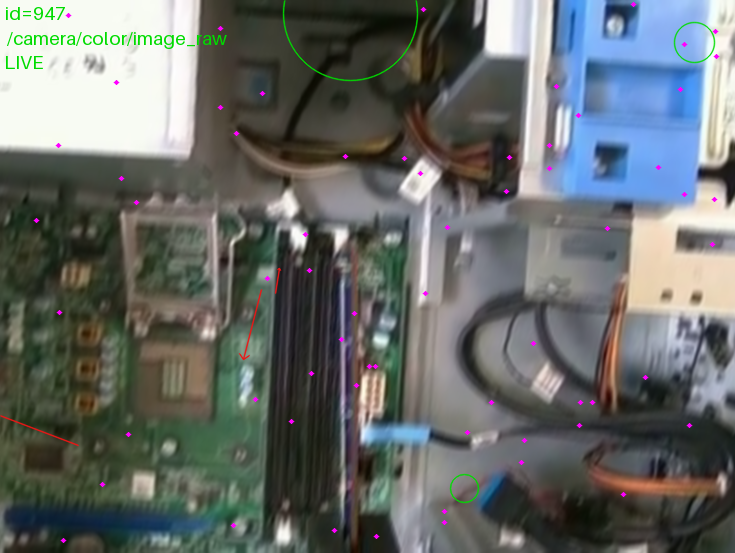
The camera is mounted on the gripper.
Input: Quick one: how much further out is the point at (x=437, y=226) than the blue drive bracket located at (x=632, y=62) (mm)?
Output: 125 millimetres, approximately.
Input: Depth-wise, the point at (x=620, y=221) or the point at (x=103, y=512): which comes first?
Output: Looks like the point at (x=620, y=221).
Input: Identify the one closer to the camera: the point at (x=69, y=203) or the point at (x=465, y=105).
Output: Should be the point at (x=465, y=105).
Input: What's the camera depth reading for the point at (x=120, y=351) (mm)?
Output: Looks like 363 millimetres.
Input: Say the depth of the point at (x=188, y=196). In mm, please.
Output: Looks like 336 millimetres.
